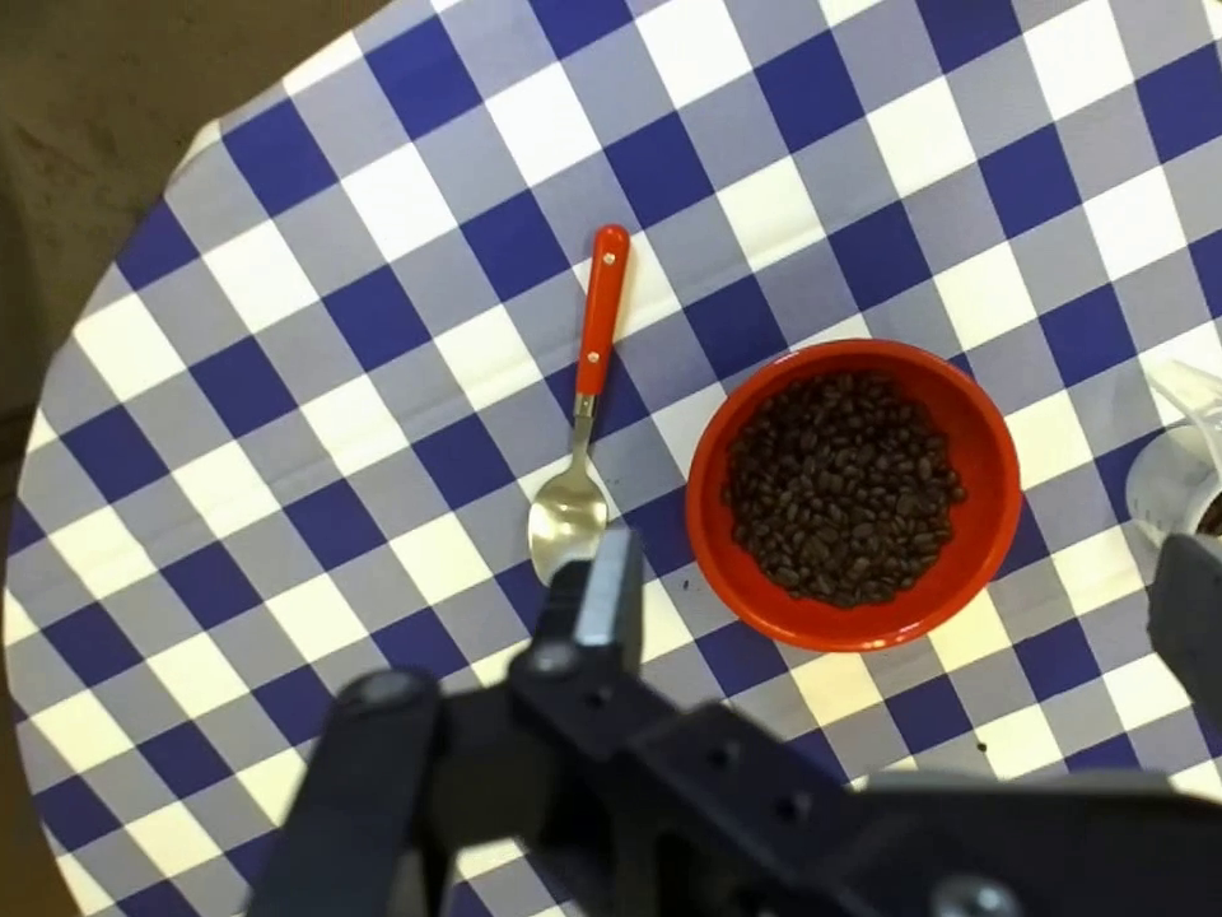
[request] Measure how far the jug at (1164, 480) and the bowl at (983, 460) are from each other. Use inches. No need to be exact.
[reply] approximately 4 in
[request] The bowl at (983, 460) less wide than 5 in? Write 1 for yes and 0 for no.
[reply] 0
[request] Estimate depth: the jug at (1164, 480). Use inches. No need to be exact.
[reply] approximately 19 in
